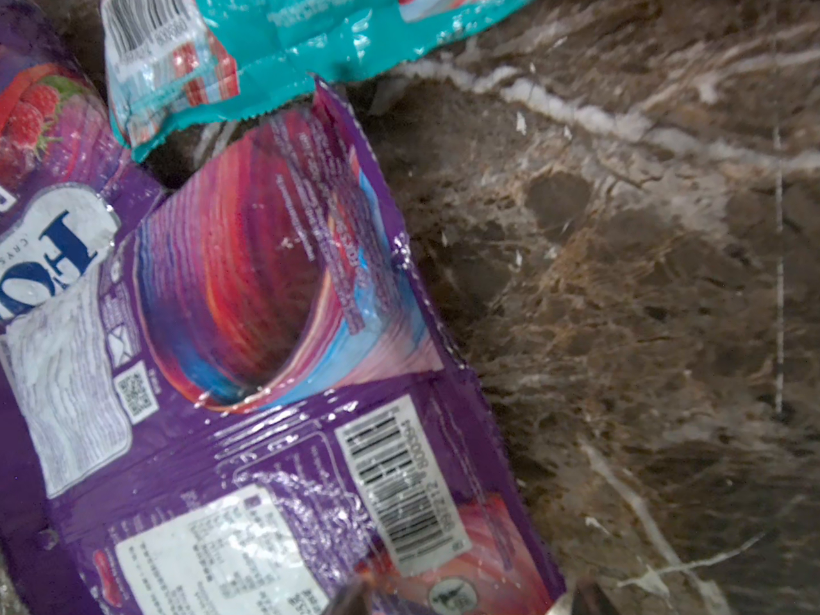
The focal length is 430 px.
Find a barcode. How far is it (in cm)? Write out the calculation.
Position in the image: (402, 487)
Edge pixels: (371, 412), (436, 567)
Apparent span = √((436 - 371)² + (567 - 412)²) = 168 px
Physical span ≈ 3.6 cm
Distance from the camera = focal length × physical span / apparent span = 430 × 3.6 / 168 = 9.2 cm
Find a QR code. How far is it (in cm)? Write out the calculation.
Position in the image: (133, 388)
Edge pixels: (127, 369), (144, 418)
Apparent span = √((144 - 127)² + (418 - 369)²) = 52 px
Physical span ≈ 1.2 cm
Distance from the camera = focal length × physical span / apparent span = 430 × 1.2 / 52 = 9.9 cm
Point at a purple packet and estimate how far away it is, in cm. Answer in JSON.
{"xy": [227, 436], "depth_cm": 10.0}
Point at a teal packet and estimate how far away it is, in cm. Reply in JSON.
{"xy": [219, 49], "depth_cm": 10.8}
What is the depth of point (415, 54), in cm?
10.8
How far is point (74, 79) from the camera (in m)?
0.145
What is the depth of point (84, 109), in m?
0.141
